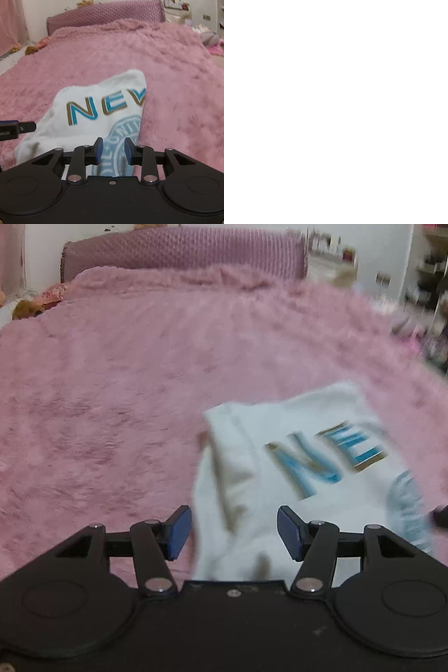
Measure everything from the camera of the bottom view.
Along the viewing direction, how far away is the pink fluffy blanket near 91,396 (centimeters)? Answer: Around 39 centimeters.
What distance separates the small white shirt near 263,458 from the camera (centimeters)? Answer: 29 centimeters.
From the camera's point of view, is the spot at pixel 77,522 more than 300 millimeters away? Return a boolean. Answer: false
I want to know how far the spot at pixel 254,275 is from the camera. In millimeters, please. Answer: I'd say 1325 millimeters.
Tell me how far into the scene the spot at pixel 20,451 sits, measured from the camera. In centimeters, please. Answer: 29 centimeters, roughly.
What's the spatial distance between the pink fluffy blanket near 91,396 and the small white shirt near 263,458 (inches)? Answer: They're about 12 inches apart.
